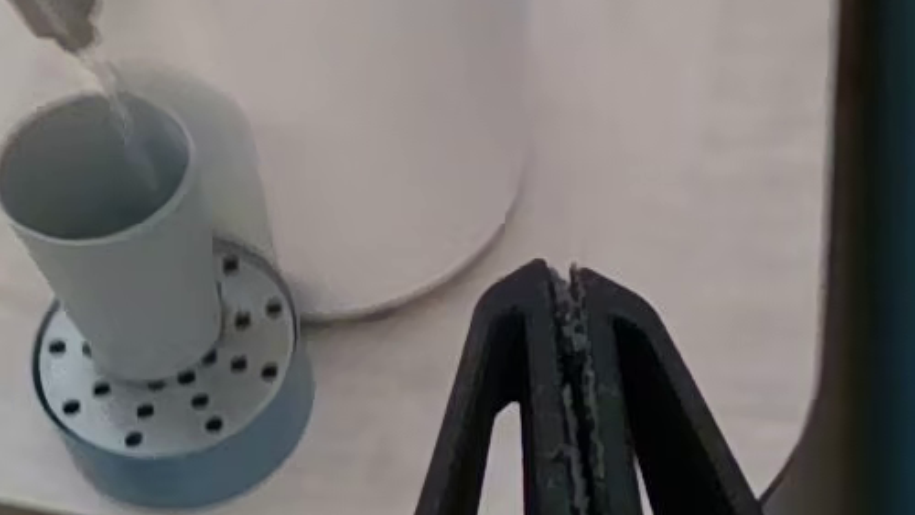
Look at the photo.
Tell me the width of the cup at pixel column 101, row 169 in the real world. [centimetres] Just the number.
6.7
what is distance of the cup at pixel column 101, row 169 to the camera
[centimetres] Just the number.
47.5
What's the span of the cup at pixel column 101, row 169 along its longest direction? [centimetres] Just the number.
11.9
